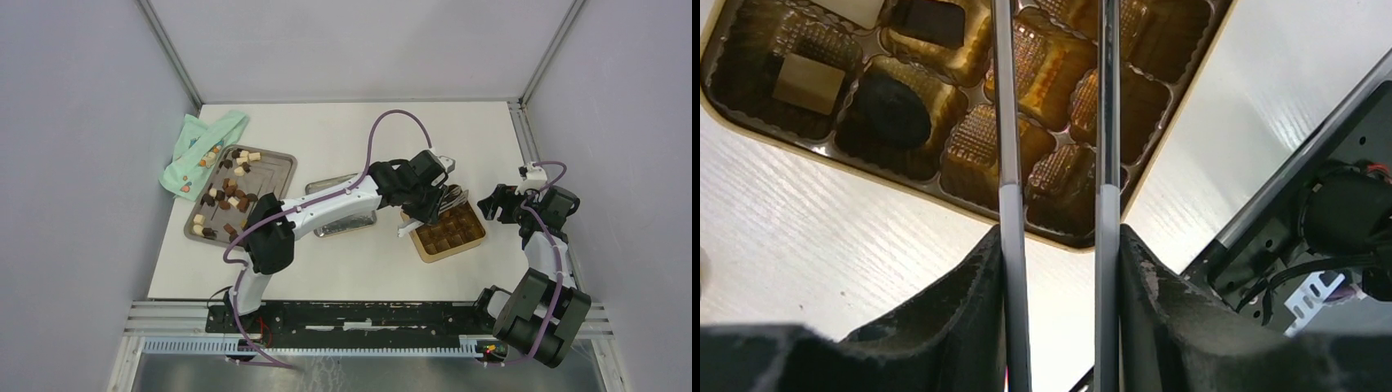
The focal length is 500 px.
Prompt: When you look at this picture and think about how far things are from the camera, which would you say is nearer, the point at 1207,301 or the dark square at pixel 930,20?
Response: point at 1207,301

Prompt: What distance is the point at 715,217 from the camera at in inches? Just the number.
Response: 9.3

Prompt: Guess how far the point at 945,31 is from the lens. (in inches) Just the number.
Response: 8.1

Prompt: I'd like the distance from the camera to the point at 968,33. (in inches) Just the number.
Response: 8.4

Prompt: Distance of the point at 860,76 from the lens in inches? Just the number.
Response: 8.0

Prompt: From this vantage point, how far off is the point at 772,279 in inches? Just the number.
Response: 10.0

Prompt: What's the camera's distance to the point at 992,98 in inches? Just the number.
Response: 8.9

